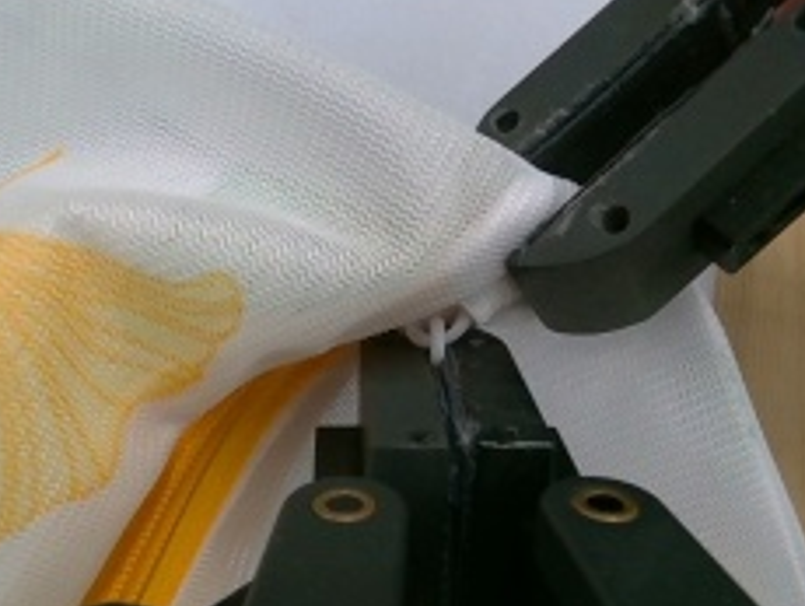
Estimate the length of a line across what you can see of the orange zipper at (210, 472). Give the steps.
Actual size ~ 1.1 cm
Opposite edges: (177, 448), (234, 489)
Apparent size = sqrt((234 - 177)**2 + (489 - 448)**2) = 70 px
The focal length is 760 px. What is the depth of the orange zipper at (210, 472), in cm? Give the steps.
Depth = focal length * actual size / apparent size = 760 * 1.1 / 70 = 11.9 cm
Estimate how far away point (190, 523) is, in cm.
11.5
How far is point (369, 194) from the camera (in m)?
0.117
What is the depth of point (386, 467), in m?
0.083
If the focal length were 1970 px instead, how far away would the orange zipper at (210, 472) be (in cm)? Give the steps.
Depth = focal length * actual size / apparent size = 1970 * 1.1 / 70 = 31.0 cm
